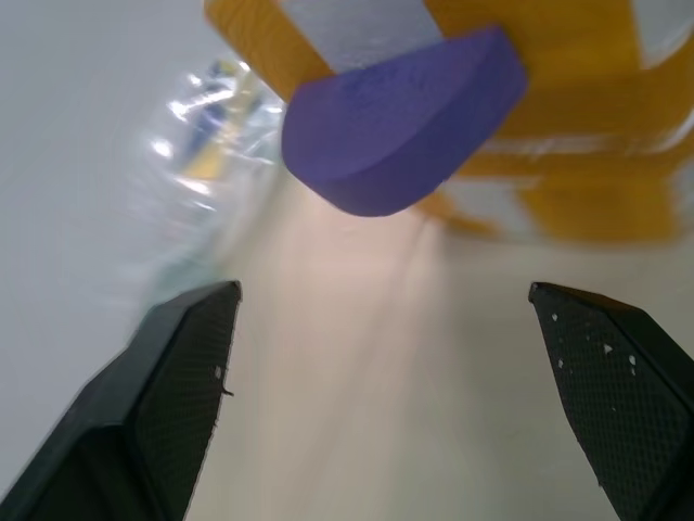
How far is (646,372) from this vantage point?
6.5 cm

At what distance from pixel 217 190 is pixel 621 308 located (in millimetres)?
420

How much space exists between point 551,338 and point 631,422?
28mm

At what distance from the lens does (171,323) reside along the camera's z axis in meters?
0.07

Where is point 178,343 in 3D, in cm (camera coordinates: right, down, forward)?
(-2.7, 1.3, 6.9)

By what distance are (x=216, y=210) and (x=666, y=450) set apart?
42.6 cm

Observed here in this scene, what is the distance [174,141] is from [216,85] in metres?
0.08

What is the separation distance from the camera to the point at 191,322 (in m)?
0.07

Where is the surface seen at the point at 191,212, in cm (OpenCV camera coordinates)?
(-16.3, -5.3, 44.7)

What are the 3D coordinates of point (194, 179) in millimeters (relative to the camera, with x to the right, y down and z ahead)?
(-163, -88, 455)

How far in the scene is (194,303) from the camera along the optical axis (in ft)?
0.26

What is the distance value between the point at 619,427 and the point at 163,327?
7.8 cm

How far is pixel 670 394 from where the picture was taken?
0.06 meters

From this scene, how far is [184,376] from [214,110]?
0.45 m

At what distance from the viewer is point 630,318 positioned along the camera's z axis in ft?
0.24

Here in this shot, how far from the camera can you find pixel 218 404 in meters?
0.08

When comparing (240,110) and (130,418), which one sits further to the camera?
(240,110)

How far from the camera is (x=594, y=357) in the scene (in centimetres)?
7.8

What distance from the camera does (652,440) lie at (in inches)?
2.51
